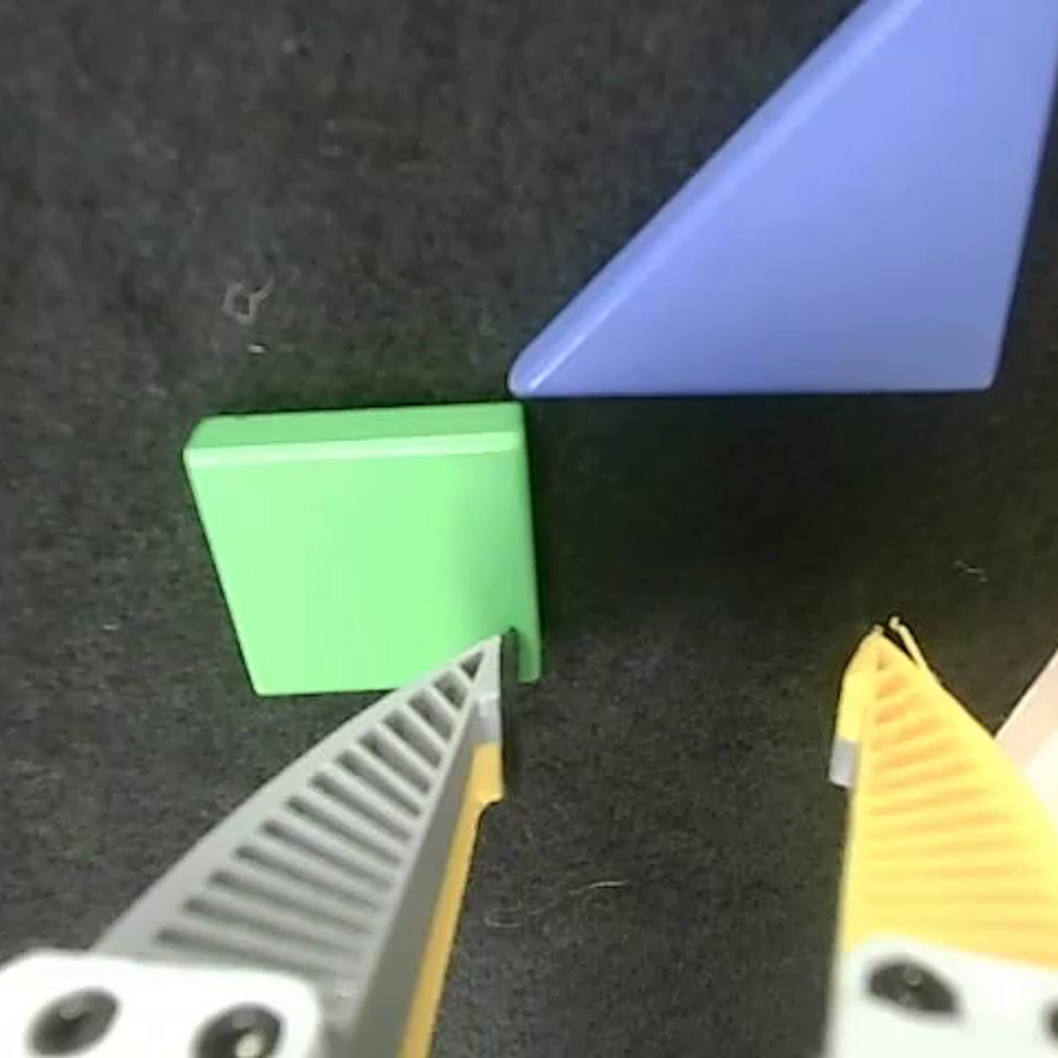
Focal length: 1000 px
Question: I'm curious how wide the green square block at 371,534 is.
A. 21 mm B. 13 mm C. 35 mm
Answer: C

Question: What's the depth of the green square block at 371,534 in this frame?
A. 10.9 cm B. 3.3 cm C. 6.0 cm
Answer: A

